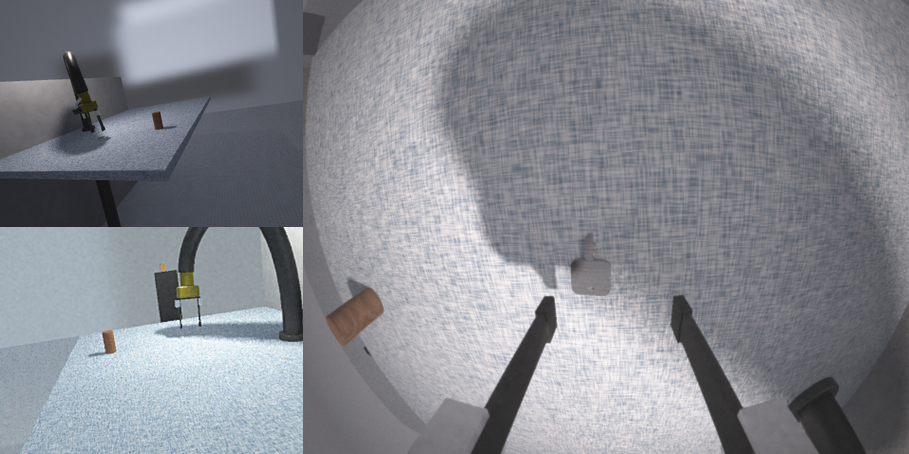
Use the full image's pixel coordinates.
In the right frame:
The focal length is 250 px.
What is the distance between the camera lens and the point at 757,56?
0.366 ft

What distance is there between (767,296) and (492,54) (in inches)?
10.66

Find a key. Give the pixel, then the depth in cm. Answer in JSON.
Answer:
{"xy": [590, 273], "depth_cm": 16.1}

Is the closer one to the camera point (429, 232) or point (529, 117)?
point (529, 117)

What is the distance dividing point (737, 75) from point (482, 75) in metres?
0.168

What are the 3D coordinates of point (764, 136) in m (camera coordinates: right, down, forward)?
(0.103, -0.058, 0.128)

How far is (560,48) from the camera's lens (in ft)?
0.402

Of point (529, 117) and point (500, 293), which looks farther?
point (500, 293)

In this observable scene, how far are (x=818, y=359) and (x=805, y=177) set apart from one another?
22.8 cm

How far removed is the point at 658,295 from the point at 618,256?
0.042 metres

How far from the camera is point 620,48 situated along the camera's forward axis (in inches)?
4.74

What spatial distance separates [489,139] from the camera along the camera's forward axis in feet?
0.469

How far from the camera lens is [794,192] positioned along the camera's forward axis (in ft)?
0.447

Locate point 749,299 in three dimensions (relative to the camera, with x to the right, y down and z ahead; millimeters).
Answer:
(112, 56, 163)

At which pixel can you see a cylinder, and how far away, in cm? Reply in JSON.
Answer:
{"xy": [354, 315], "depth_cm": 16.1}

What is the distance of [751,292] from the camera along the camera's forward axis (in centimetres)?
16.1

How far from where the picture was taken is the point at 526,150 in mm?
144

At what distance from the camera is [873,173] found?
0.120 meters

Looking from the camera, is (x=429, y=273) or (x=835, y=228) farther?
(x=429, y=273)
